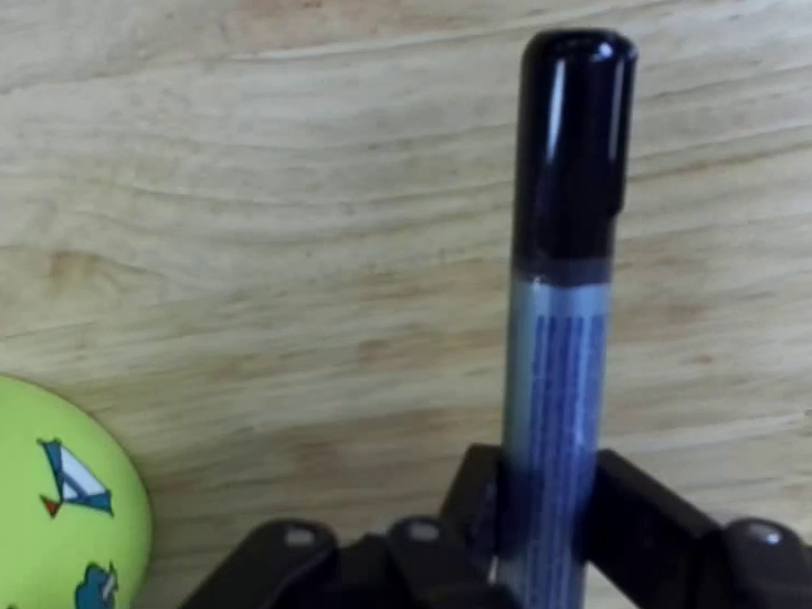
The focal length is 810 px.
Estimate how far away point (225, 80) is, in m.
0.17
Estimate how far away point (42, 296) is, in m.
0.19
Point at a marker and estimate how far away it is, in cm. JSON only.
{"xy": [578, 62], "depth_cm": 12.6}
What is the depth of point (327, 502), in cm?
21.6
